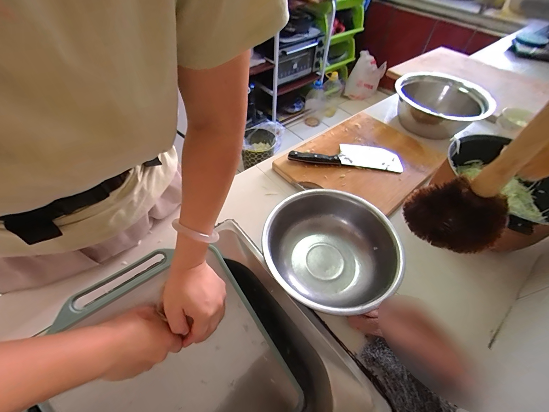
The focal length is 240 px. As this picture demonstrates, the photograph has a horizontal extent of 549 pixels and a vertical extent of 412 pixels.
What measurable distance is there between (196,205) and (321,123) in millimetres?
1948

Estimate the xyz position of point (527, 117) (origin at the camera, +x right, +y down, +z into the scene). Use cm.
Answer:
(72.6, -25.3, 70.1)

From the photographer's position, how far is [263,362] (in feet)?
1.494

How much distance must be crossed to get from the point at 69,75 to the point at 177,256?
0.247 meters

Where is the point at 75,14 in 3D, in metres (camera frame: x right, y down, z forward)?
(-0.109, -0.105, 0.134)

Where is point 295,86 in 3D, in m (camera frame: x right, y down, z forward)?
(0.172, -1.000, 2.037)

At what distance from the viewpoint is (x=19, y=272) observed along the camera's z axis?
0.363 metres

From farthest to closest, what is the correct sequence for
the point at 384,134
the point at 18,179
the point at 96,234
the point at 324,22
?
the point at 324,22 > the point at 384,134 > the point at 96,234 > the point at 18,179

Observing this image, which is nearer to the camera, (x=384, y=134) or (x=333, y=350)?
(x=333, y=350)

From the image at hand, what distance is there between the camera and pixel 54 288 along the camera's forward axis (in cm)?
42.2

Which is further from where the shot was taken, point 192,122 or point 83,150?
point 192,122

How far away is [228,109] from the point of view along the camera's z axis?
0.915 feet

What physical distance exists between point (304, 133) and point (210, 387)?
192.8 cm

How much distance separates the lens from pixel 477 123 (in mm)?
833

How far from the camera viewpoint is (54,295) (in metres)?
0.419

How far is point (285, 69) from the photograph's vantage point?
1.768m

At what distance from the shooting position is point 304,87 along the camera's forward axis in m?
2.011

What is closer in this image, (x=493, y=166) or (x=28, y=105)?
(x=28, y=105)

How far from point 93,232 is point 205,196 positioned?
17.6 cm

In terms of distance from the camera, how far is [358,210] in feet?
1.524

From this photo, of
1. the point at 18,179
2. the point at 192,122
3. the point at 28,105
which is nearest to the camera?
the point at 28,105

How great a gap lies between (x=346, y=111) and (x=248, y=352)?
2.169m

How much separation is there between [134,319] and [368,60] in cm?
261.9
